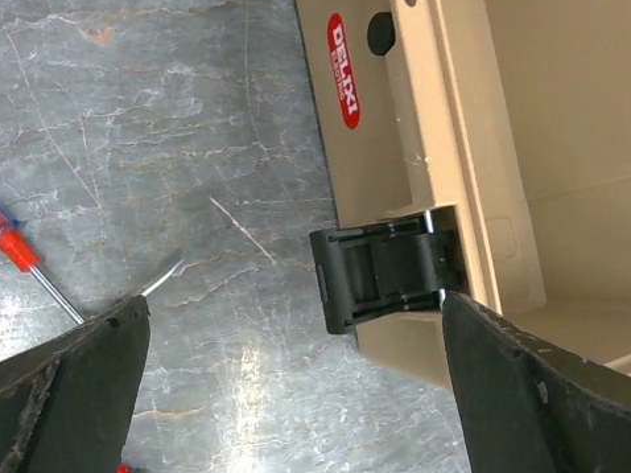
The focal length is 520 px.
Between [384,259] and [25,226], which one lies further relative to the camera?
[25,226]

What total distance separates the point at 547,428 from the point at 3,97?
360 millimetres

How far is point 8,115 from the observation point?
1.072 ft

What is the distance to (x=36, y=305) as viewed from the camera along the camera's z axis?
1.056 feet

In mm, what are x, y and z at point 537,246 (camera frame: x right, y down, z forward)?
(203, 9, 475)

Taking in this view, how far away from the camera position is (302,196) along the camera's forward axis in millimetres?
404

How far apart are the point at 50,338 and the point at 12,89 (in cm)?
16.3

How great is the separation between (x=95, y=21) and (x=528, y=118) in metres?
0.359

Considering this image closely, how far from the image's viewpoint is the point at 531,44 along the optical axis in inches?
17.49

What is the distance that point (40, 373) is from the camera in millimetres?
87

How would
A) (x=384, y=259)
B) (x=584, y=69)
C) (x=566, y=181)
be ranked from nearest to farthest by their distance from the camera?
(x=384, y=259) → (x=584, y=69) → (x=566, y=181)

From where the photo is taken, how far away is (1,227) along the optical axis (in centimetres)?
30.2

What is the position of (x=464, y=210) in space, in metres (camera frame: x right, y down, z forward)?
(0.070, -0.012, 0.246)

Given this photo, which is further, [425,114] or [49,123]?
[49,123]

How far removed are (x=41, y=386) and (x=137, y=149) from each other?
0.295 m

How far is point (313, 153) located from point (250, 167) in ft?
0.178

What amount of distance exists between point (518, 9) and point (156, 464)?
0.461m

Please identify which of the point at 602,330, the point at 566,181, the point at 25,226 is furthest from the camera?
the point at 566,181

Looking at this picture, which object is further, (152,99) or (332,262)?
(152,99)

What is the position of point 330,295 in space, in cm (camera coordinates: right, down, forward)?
(0.7, 2.8, 24.4)

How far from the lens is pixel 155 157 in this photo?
14.23 inches

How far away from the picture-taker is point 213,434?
1.172 ft

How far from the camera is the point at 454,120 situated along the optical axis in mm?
247
